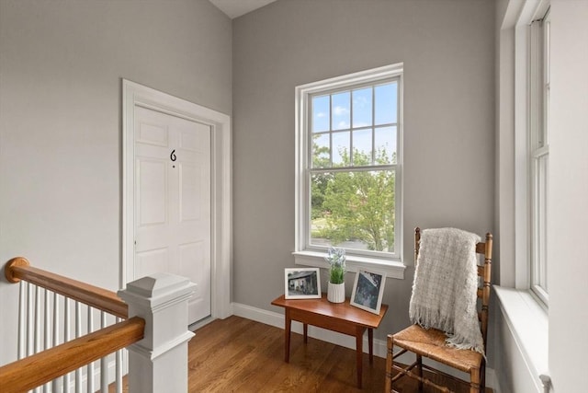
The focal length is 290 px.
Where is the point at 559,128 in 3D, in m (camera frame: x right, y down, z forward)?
(0.83, -0.21, 0.89)

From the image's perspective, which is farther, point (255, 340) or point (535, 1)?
point (255, 340)

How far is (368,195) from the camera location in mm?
2354

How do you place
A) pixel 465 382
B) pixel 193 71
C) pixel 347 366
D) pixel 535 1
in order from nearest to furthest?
pixel 535 1 < pixel 465 382 < pixel 347 366 < pixel 193 71

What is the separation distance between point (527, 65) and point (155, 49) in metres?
2.48

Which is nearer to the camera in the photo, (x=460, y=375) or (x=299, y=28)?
(x=460, y=375)

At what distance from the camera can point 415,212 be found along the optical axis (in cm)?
209

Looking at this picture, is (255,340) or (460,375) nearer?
(460,375)

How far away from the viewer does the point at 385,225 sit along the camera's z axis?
229cm

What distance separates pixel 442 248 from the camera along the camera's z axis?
69.6 inches

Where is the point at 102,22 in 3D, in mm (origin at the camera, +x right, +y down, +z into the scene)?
(-1261, -1143, 1877)

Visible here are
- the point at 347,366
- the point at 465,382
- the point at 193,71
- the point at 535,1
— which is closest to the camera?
the point at 535,1

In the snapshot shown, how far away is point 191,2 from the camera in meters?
2.49

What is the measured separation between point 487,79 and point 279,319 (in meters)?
2.50

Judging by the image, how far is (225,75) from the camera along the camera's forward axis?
2.85 meters

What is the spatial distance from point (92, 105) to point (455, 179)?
2443 millimetres

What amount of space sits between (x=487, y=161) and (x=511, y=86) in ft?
1.49

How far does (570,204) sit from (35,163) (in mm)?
2355

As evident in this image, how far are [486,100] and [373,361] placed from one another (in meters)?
1.98

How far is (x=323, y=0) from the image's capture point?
243cm

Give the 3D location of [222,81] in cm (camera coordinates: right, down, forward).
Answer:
(-70, -113, 282)

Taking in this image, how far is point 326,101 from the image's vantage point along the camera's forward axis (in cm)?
256

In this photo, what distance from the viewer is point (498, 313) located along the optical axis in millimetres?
1748
